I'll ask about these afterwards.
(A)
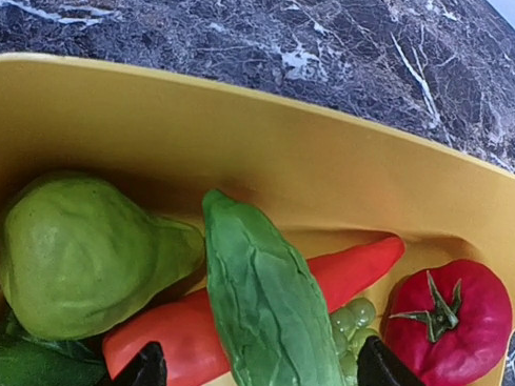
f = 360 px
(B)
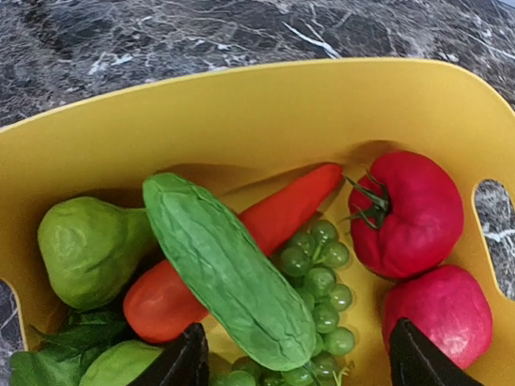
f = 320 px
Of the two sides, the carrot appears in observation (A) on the right.
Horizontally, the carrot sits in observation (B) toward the left.
